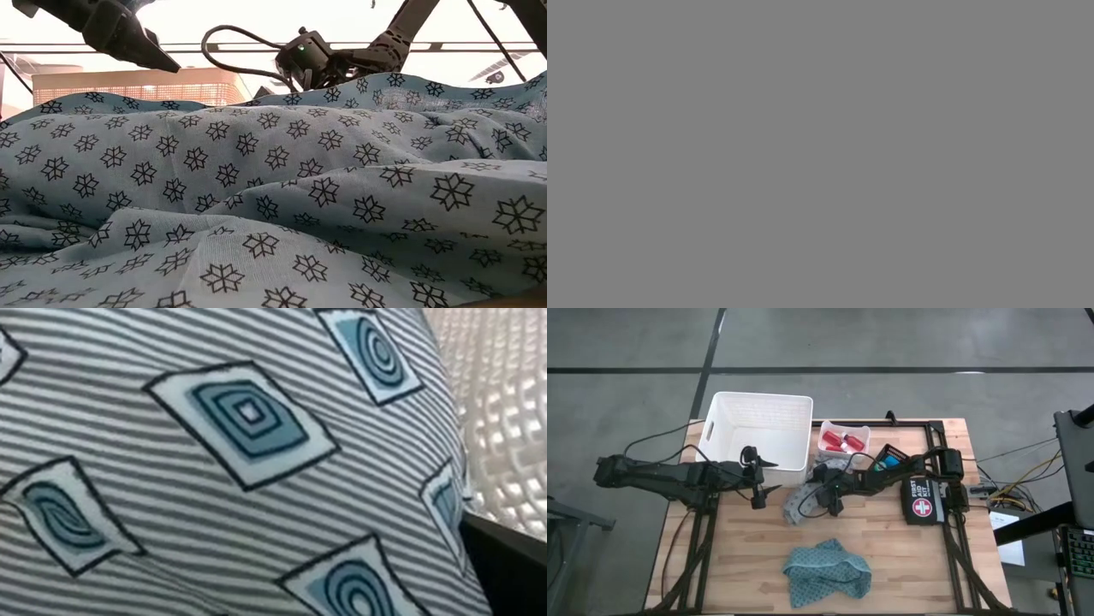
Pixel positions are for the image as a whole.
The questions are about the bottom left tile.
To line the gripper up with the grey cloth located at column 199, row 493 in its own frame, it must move 3 centimeters up.
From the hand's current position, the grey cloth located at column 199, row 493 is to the left.
